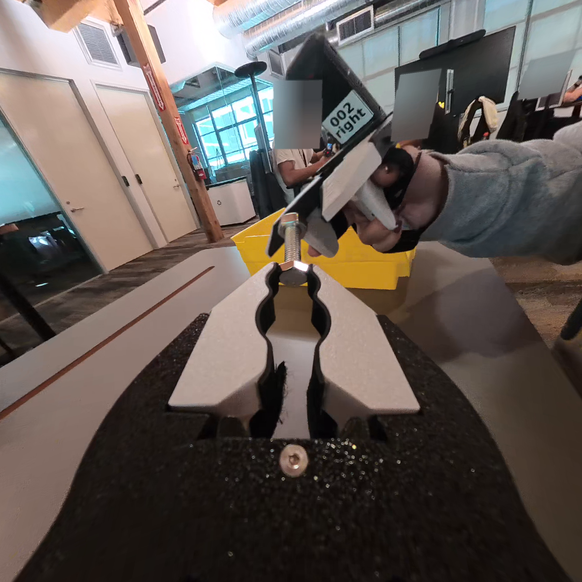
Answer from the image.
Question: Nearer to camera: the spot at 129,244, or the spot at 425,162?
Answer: The spot at 425,162 is the nearer one.

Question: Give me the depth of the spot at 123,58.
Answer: I'd say 3.74 meters.

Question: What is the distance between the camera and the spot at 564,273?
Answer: The depth is 1.35 meters.

